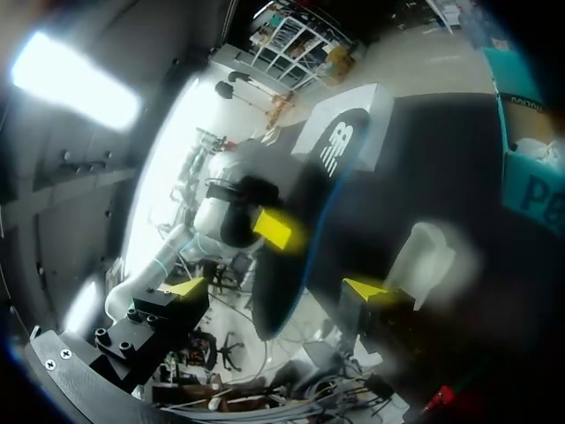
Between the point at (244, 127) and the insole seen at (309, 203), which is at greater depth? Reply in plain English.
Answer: Between the insole seen at (309, 203) and the point at (244, 127), the one that lies farther from the camera is the point at (244, 127).
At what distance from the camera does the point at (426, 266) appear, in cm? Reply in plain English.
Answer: Measured from the camera, the point at (426, 266) is 22.3 centimeters away.
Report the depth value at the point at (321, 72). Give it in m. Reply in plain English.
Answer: Seen from the camera, the point at (321, 72) lies at a depth of 2.348 meters.
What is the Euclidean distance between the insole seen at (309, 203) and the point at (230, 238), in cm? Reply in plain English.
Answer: The distance from the insole seen at (309, 203) to the point at (230, 238) is 14.4 centimeters.
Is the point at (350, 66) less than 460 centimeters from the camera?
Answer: Yes
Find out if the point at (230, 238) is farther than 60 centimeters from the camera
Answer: No
